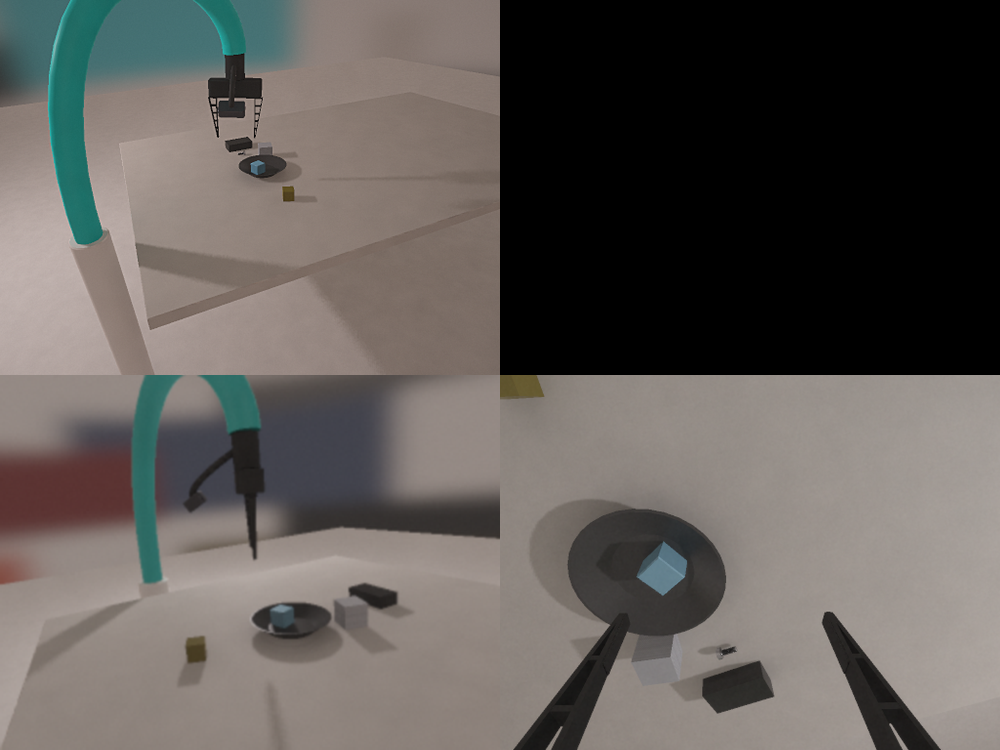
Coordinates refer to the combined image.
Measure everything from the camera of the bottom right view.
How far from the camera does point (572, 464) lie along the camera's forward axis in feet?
0.684

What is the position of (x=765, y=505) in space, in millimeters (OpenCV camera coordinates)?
(14, -56, 252)

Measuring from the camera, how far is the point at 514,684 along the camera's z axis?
1.106 feet

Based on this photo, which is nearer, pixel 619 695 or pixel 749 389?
pixel 749 389

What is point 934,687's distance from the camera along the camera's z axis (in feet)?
1.521

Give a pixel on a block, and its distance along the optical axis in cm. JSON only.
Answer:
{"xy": [662, 569], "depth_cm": 23.2}

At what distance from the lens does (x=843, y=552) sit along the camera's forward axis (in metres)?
0.293

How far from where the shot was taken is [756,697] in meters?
0.371

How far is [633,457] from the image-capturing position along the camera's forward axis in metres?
0.213

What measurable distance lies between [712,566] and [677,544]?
4.1cm

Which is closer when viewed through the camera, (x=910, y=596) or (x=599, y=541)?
(x=599, y=541)

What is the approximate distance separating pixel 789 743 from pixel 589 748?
14.89 inches

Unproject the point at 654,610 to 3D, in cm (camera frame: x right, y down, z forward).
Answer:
(-11.1, 5.6, 29.0)

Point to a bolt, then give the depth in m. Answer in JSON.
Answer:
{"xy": [725, 651], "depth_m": 0.341}

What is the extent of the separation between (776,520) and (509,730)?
21.47 inches

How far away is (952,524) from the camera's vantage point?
294 millimetres

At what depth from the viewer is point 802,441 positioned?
8.95 inches

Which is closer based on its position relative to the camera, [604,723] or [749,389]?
[749,389]

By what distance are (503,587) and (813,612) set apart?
1.170 ft

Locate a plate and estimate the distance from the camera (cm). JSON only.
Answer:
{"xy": [621, 558], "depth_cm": 25.6}
